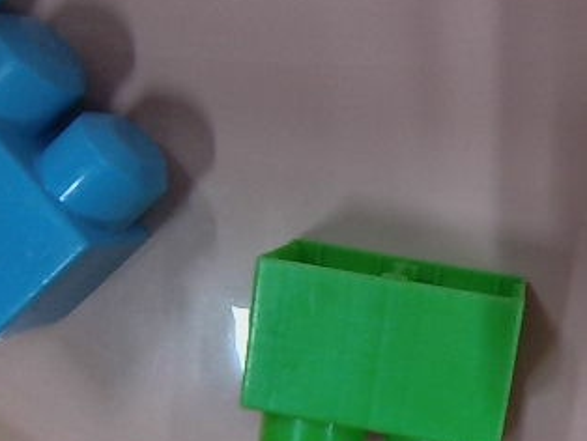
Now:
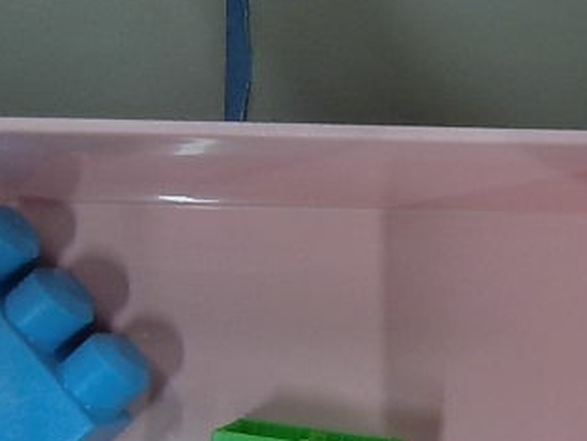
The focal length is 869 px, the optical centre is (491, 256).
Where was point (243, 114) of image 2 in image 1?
out of view
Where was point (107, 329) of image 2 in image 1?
[105, 108]
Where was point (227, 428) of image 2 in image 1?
[278, 254]
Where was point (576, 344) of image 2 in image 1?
out of view
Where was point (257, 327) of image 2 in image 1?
[316, 112]
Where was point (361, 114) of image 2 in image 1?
out of view
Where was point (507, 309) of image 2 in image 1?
out of view
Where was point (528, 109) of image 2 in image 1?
out of view
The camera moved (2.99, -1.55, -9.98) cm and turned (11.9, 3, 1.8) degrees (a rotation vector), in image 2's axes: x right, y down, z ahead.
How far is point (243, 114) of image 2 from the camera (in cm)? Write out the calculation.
In image 1: out of view, so can't triangulate
Depth by eye ~ 34.0 cm
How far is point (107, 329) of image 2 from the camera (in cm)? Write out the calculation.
In image 1: (105, 108)
Lens distortion: small
Corrected for the turn = (105, 108) rotated by (-11.9, -3, -1.8) degrees = (53, 302)
Shift in x = 53 - 107 = -54 px
Pixels from centre = 53 - 491 = -438 px
Depth = (focal length * move right - pixels from centre * move ahead) / shift = (869 * 2.99 - (-438) * (-9.98)) / (-54) = (2598.31 - 4371.24) / (-54) = -1772.93 / (-54) = 32.8 cm
